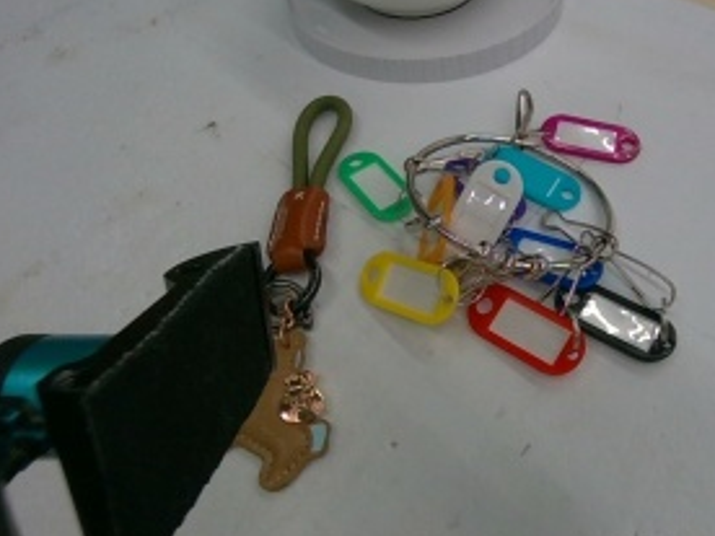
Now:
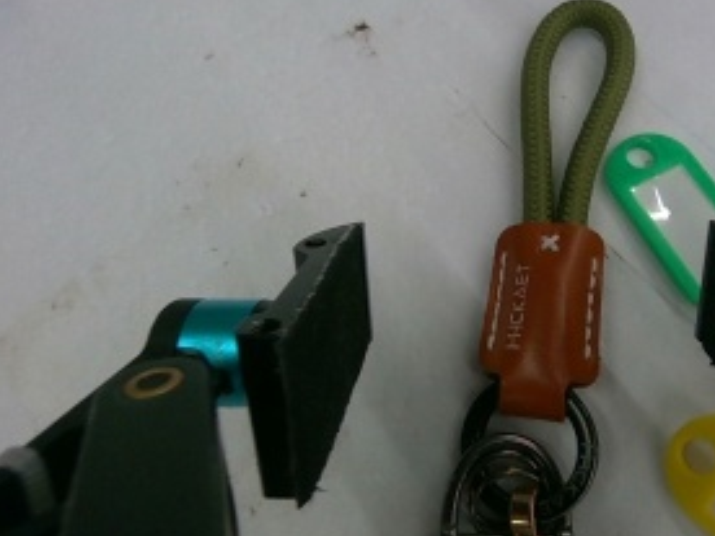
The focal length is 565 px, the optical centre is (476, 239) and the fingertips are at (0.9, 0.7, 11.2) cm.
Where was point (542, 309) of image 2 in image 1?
[295, 224]
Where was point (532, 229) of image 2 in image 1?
[292, 192]
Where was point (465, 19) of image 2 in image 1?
[267, 114]
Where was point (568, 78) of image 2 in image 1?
[319, 133]
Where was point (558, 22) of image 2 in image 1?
[312, 108]
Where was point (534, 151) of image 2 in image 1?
[298, 164]
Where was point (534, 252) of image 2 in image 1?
[292, 201]
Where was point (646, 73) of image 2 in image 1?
[362, 127]
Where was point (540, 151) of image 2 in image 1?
[301, 163]
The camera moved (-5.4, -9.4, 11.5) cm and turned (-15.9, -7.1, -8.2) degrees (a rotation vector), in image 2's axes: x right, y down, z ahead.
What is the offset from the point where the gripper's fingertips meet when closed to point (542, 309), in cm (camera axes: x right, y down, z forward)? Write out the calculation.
Match in image 1: (295, 224)
Lens distortion: small
Corrected for the turn = (295, 224) rotated by (15.9, 7.1, 8.2) degrees = (378, 43)
Disparity in y = 43 - 309 = -266 px
Pixels from centre = 43 - 239 = -196 px
Depth = (focal length · move down - pixels from centre · move ahead) / disparity = (565 · (-9.4) - (-196) · 11.5) / (-266) = (-5311 - (-2254)) / (-266) = -3057 / (-266) = 11.5 cm
Right of the camera = (x - centre x) · depth / focal length = (542 - 476) · 11.5 / 565 = 1.3 cm
Down from the camera = (y - centre y) · depth / focal length = (309 - 239) · 11.5 / 565 = 1.4 cm
Offset = (right, down, depth) - fingertips = (1.3, 1.4, 11.5) - (0.9, 0.7, 11.2) = (0.4, 0.7, 0.3) cm
Between the fingers? yes
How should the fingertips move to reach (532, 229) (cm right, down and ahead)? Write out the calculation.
Match in image 1: (292, 192)
Lens distortion: small
Corrected for the turn = (292, 192) rotated by (15.9, 7.1, 8.2) degrees = (377, 8)
Disparity in y = 8 - 229 = -221 px
Pixels from centre = 8 - 239 = -231 px
Depth = (focal length · move down - pixels from centre · move ahead) / disparity = (565 · (-9.4) - (-231) · 11.5) / (-221) = (-5311 - (-2656.5)) / (-221) = -2654.5 / (-221) = 12.0 cm
Right of the camera = (x - centre x) · depth / focal length = (532 - 476) · 12.0 / 565 = 1.2 cm
Down from the camera = (y - centre y) · depth / focal length = (229 - 239) · 12.0 / 565 = -0.2 cm
Offset = (right, down, depth) - fingertips = (1.2, -0.2, 12.0) - (0.9, 0.7, 11.2) = (0.3, -0.9, 0.8) cm
Between the fingers? maybe
